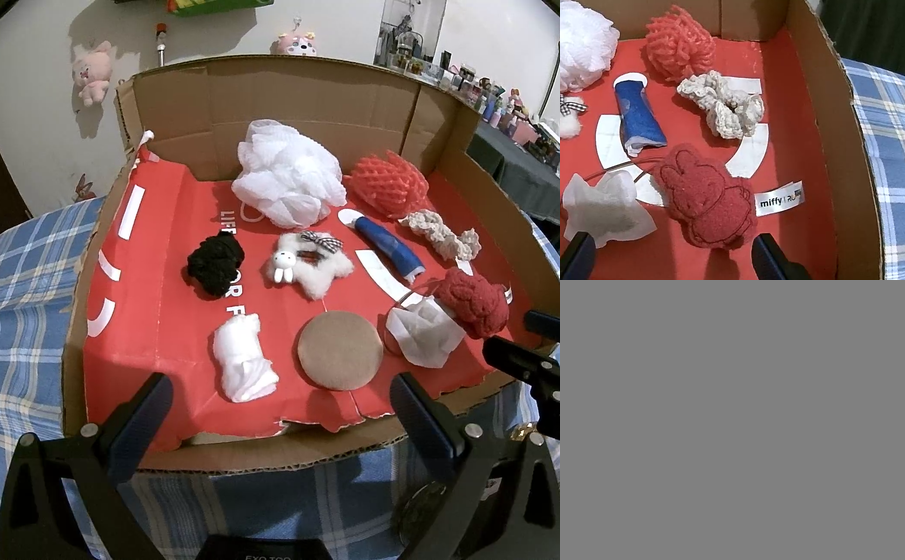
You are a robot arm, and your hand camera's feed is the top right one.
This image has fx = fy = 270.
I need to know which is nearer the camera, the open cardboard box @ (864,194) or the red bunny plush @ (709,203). open cardboard box
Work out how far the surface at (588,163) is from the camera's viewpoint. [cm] 17.4
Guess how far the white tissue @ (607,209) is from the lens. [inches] 5.6
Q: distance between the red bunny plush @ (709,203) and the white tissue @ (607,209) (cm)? 6.3
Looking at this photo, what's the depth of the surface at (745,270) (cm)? 14.4
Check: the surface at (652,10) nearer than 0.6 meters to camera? yes
